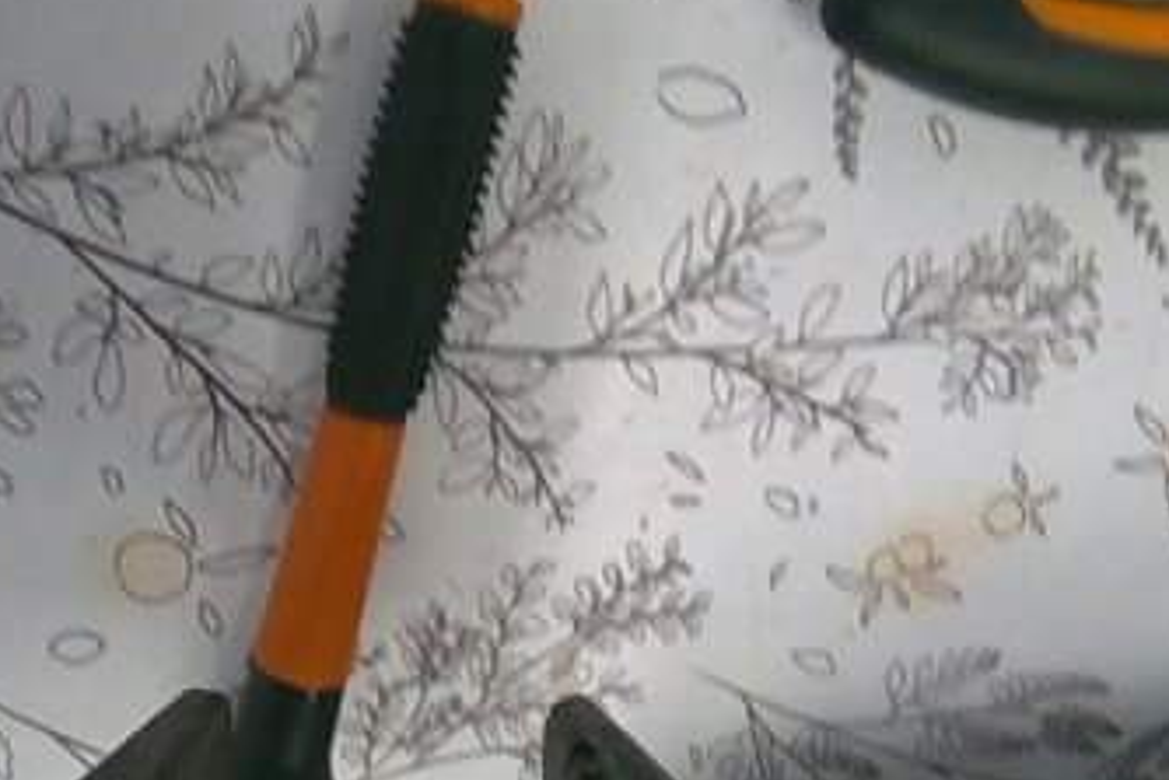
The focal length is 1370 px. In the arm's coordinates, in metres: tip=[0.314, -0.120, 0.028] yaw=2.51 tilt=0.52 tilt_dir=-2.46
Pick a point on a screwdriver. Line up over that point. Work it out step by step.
Screwdriver: pixel (432, 148)
Spot straight below the gripper: (367, 674)
Error right in the image ≈ 0.007 m
Error up in the image ≈ 0.061 m
Image right, in the arm's axes = (cos(yaw), sin(yaw)) = (cos(2.51), sin(2.51)) = (-0.807, 0.590)
Image up, in the arm's axes = (-sin(yaw), cos(yaw)) = (-0.590, -0.807)
Move = error right × image right + error up × image up = 0.007 × (-0.807, 0.590) + 0.061 × (-0.590, -0.807) = (-0.042, -0.045) m
Goal = tip + move = (0.314, -0.120) + (-0.042, -0.045) = (0.272, -0.165) m
Length of the move = √((-0.042)² + (-0.045)²) = 0.062 m
Lined up before moving (within 0.02 m)? 0.062 ≥ 0.02, so no
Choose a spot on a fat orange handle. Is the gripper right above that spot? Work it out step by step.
Fat orange handle: pixel (978, 36)
Spot straight below the gripper: (367, 674)
Error right in the image ≈ 0.060 m
Error up in the image ≈ 0.071 m
Image right, in the arm's axes = (cos(yaw), sin(yaw)) = (cos(2.51), sin(2.51)) = (-0.807, 0.590)
Image up, in the arm's axes = (-sin(yaw), cos(yaw)) = (-0.590, -0.807)
Move = error right × image right + error up × image up = 0.060 × (-0.807, 0.590) + 0.071 × (-0.590, -0.807) = (-0.090, -0.022) m
Goal = tip + move = (0.314, -0.120) + (-0.090, -0.022) = (0.224, -0.142) m
Length of the move = √((-0.090)² + (-0.022)²) = 0.093 m
Lined up (within 0.02 m)? 0.093 ≥ 0.02, so no
